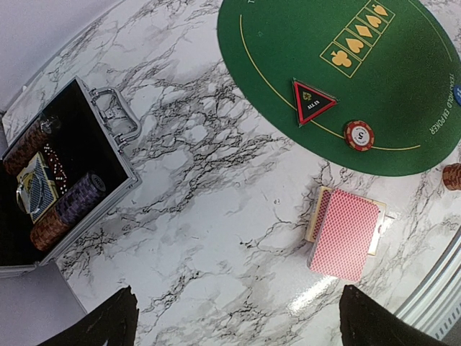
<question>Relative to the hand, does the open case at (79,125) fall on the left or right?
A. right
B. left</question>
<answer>B. left</answer>
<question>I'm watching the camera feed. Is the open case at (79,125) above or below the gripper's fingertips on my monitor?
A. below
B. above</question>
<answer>B. above</answer>
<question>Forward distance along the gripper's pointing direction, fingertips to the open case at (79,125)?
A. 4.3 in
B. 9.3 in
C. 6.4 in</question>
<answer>B. 9.3 in</answer>
